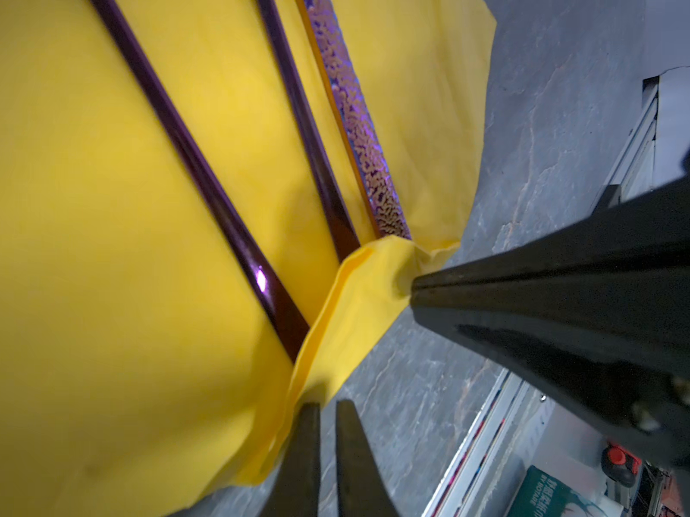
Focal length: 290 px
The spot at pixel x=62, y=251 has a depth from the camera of 0.056 m.
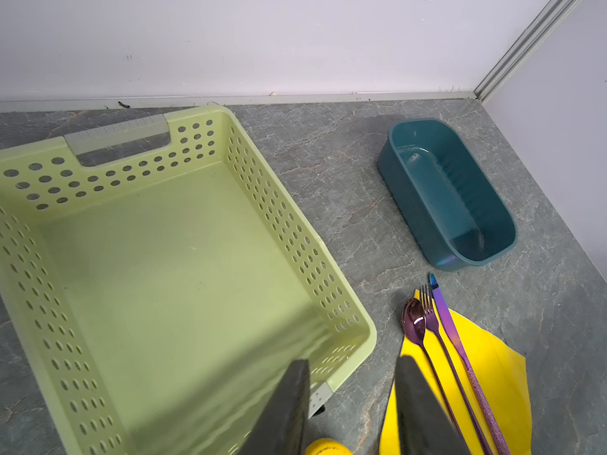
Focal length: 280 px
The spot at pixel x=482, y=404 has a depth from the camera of 0.340 m.
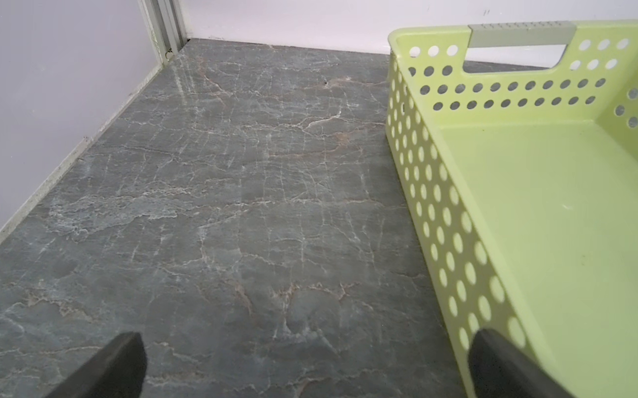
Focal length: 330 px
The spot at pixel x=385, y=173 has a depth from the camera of 0.269 m.
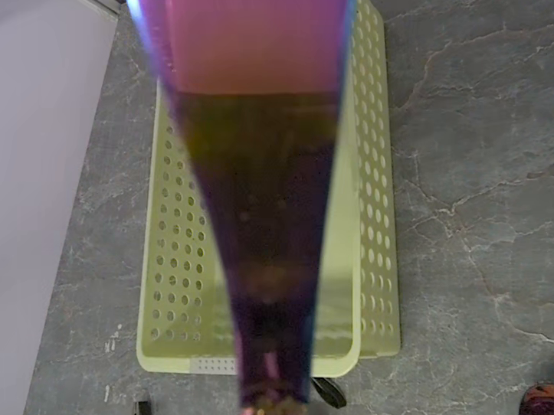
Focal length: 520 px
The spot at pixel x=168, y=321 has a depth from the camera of 0.457 m.
